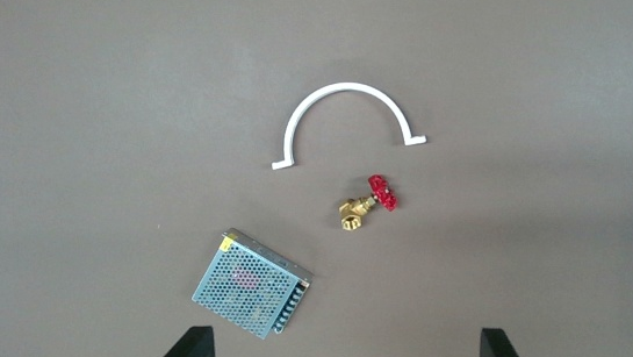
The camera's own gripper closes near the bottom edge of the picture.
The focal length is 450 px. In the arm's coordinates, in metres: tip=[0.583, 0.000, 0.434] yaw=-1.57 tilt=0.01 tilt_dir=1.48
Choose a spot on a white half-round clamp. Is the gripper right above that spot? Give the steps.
White half-round clamp: at (329, 90)
Spot straight below the gripper: (372, 203)
Error right in the picture ~ -0.051 m
Error up in the picture ~ 0.145 m
Picture right, in the arm's axes = (cos(yaw), sin(yaw)) = (cos(-1.57), sin(-1.57)) = (0.001, -1.000)
Picture up, in the arm's axes = (-sin(yaw), cos(yaw)) = (1.000, 0.001)
Move = error right * picture right + error up * picture up = -0.051 * (0.001, -1.000) + 0.145 * (1.000, 0.001) = (0.145, 0.051) m
Goal = tip + move = (0.583, 0.000) + (0.145, 0.051) = (0.728, 0.051) m
Distance to move = sqrt(0.145**2 + 0.051**2) = 0.154 m
Lined up (within 0.02 m)? 0.154 >= 0.02, so no
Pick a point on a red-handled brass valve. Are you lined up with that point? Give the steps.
Red-handled brass valve: at (352, 209)
Spot straight below the gripper: (372, 203)
Error right in the picture ~ -0.025 m
Error up in the picture ~ -0.008 m
Picture right, in the arm's axes = (cos(yaw), sin(yaw)) = (cos(-1.57), sin(-1.57)) = (0.001, -1.000)
Picture up, in the arm's axes = (-sin(yaw), cos(yaw)) = (1.000, 0.001)
Move = error right * picture right + error up * picture up = -0.025 * (0.001, -1.000) + (-0.008) * (1.000, 0.001) = (-0.008, 0.025) m
Goal = tip + move = (0.583, 0.000) + (-0.008, 0.025) = (0.575, 0.025) m
Distance to move = sqrt((-0.008)**2 + 0.025**2) = 0.026 m
Lined up (within 0.02 m)? 0.026 >= 0.02, so no
